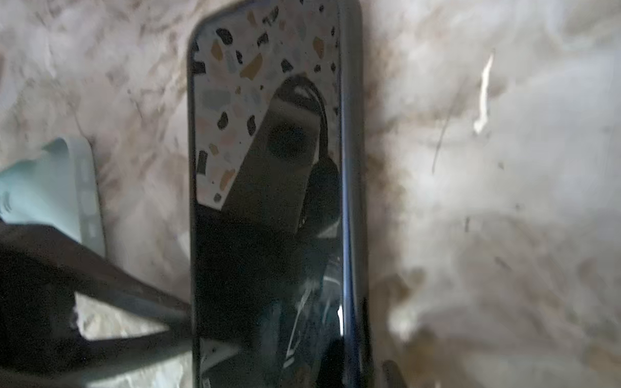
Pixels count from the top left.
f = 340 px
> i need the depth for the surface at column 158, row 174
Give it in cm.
16.6 cm
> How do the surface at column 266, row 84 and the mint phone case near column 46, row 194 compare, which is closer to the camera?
The surface at column 266, row 84
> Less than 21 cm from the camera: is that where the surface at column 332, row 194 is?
Yes
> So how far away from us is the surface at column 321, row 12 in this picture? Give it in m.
0.096 m
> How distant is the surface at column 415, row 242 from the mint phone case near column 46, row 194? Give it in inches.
9.2 in
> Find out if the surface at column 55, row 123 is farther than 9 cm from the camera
Yes
